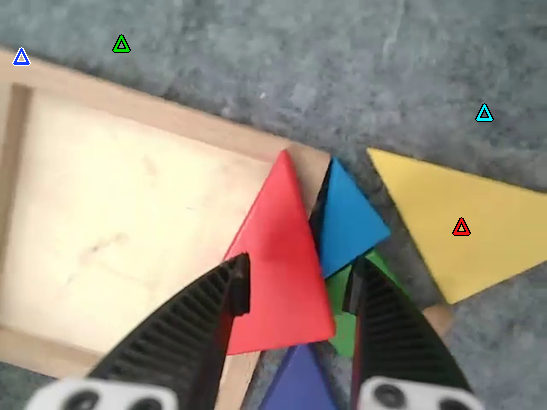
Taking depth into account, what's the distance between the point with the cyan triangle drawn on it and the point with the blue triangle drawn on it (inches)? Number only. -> 7
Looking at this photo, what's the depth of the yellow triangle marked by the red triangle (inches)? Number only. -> 6
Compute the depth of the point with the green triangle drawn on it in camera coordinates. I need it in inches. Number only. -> 6
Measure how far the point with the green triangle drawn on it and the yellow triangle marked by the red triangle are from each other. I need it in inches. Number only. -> 6
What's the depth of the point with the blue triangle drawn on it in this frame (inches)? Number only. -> 5
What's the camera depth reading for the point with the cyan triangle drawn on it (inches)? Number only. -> 6
